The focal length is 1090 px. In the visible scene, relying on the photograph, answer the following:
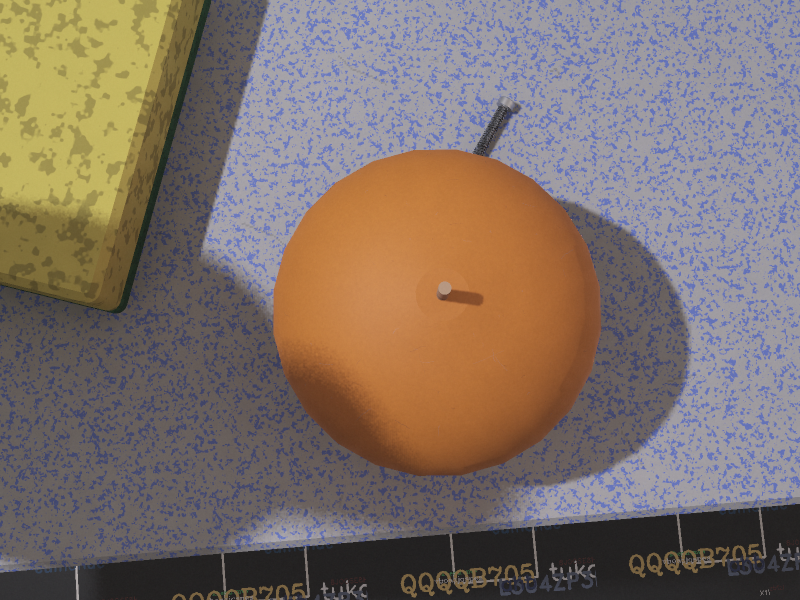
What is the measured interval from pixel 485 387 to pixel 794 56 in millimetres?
143

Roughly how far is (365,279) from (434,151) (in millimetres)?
38

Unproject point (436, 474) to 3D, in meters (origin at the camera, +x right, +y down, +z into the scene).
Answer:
(0.008, 0.038, 0.240)

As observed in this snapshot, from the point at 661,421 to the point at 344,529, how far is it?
8.6 cm

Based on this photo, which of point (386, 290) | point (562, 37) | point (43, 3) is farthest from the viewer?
point (562, 37)

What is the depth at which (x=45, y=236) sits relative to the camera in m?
0.257

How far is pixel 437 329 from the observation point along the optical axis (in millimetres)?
215

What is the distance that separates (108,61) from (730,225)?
6.45 inches

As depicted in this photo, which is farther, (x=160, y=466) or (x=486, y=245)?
(x=160, y=466)

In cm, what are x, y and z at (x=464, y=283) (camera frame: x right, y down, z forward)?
(1.3, -0.3, 21.6)

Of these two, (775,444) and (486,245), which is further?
(775,444)

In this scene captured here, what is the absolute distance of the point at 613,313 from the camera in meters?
0.284

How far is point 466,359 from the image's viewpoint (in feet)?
0.707

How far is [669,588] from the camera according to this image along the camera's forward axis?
1.088m

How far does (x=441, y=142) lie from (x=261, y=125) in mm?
48

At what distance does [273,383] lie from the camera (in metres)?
0.282

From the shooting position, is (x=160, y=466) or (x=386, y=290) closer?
(x=386, y=290)

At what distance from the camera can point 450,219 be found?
8.63 inches

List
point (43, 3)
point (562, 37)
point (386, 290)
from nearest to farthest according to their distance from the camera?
point (386, 290), point (43, 3), point (562, 37)

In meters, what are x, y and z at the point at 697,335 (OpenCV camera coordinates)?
(0.078, 0.009, 0.284)

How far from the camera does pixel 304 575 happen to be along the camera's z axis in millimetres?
1089

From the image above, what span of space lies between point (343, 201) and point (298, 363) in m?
0.036

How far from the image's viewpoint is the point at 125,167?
0.259 metres
